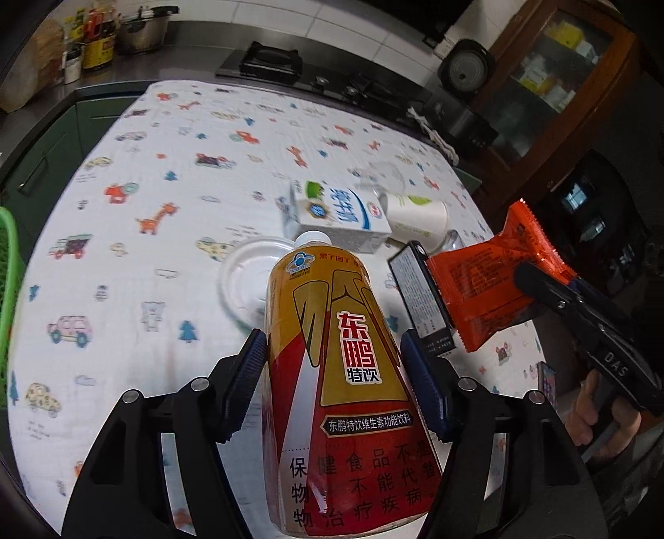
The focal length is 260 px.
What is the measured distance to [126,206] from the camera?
0.20 m

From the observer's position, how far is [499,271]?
0.15m

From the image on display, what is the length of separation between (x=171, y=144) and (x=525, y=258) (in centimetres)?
41.0

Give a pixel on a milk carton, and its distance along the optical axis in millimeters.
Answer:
(340, 216), 255 millimeters

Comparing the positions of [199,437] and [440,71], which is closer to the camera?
[199,437]

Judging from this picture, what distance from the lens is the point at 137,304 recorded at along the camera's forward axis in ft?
0.54

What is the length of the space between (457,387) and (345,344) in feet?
0.15

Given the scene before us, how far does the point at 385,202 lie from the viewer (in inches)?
11.51

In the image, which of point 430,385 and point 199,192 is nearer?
point 430,385

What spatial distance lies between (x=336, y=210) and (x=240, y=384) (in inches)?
8.11

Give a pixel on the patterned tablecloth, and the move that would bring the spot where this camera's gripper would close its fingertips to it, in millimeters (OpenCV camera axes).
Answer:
(165, 165), offset (-209, -161, 118)

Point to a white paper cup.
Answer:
[415, 216]

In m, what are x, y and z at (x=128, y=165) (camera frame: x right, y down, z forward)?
(-0.258, -0.128, 0.224)

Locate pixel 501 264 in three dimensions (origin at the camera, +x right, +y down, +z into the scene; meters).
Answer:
(0.115, -0.002, 0.148)

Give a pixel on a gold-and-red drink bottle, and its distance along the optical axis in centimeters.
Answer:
(336, 373), 8.5 centimeters

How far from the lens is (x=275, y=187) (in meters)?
0.30

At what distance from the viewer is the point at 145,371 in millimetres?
142

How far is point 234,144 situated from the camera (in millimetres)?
318

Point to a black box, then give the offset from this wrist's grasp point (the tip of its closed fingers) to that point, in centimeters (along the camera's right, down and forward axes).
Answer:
(419, 299), offset (9.2, -0.1, 13.3)

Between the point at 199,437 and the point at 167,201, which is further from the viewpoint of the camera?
the point at 167,201

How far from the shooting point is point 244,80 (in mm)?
504

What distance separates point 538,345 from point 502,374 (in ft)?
0.60

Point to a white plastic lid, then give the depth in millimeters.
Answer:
(248, 277), 222 millimeters
